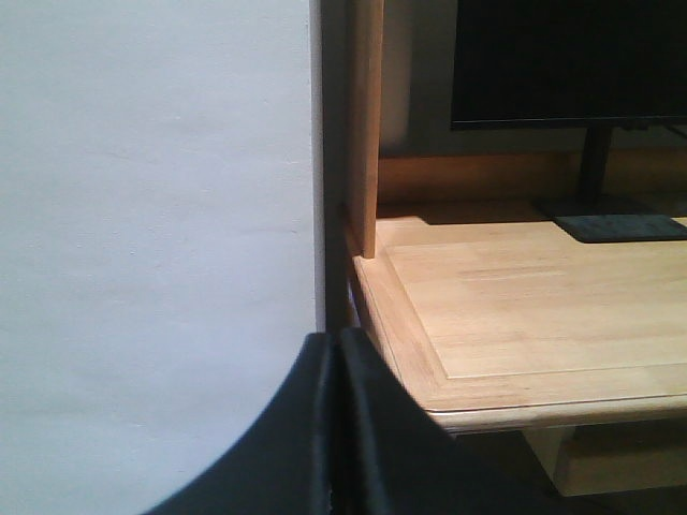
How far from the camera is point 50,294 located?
27.61 inches

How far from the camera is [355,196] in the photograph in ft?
2.510

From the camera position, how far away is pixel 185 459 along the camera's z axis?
81.3 cm

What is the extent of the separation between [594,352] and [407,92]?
532 mm

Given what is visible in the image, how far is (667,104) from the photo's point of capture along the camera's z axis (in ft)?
2.422

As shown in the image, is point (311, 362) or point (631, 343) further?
point (631, 343)

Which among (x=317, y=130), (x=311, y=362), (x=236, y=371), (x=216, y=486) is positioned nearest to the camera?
(x=216, y=486)

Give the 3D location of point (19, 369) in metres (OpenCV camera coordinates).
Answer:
(-0.429, 0.186, 0.737)

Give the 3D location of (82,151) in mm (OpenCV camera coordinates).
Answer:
(-296, -98, 635)

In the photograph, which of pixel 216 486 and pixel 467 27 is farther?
pixel 467 27

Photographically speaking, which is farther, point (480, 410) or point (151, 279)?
point (151, 279)

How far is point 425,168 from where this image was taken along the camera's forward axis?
0.909 metres

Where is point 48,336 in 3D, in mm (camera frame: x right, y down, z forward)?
(-382, 138, 723)

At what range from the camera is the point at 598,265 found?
681 millimetres

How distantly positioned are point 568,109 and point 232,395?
620 millimetres

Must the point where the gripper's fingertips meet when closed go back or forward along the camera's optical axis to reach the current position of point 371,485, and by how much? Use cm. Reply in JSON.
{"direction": "back", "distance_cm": 5.6}

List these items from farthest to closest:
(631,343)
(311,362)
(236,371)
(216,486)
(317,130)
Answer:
(236,371) → (317,130) → (631,343) → (311,362) → (216,486)

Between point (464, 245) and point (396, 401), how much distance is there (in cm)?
68.8

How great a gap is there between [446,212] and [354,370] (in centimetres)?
80.3

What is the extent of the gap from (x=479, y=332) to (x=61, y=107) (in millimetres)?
526

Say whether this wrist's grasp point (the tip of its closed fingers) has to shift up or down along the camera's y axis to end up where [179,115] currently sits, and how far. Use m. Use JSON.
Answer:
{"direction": "up", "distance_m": 0.170}

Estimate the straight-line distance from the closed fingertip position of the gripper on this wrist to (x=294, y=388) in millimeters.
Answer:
31

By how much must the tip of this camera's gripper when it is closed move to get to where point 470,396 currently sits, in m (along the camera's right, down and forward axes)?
(0.115, 0.105, 0.323)

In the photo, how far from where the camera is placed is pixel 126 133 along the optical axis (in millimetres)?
631

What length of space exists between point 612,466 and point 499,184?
54.1cm

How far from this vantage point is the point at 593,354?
19.46 inches

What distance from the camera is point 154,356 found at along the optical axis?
746mm
